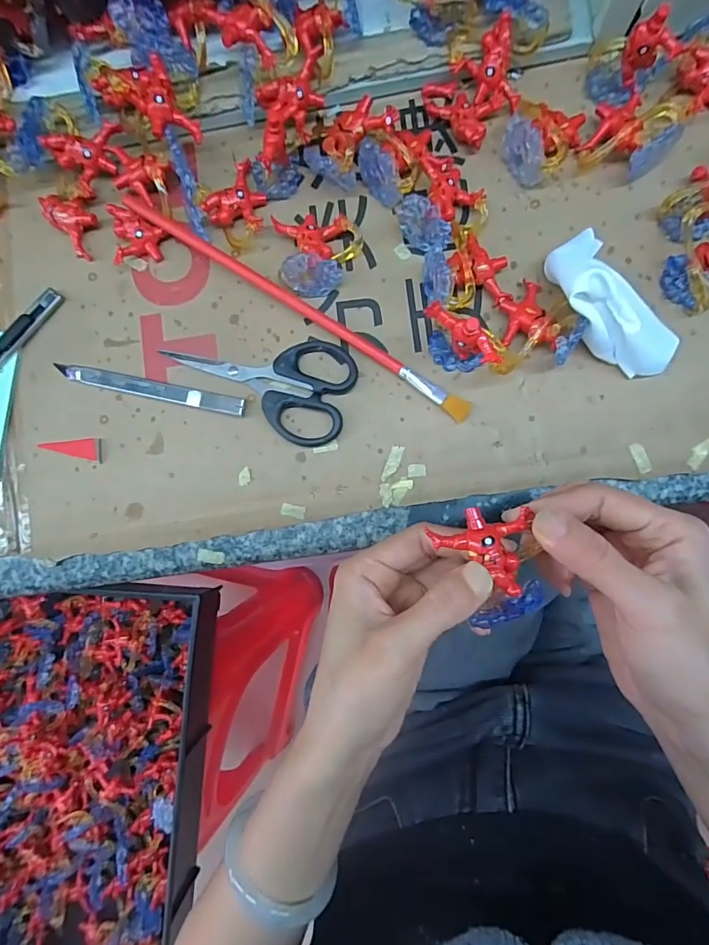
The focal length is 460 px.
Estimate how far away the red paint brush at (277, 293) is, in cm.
29.7
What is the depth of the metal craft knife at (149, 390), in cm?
29.9
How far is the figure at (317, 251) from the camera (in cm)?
29.0
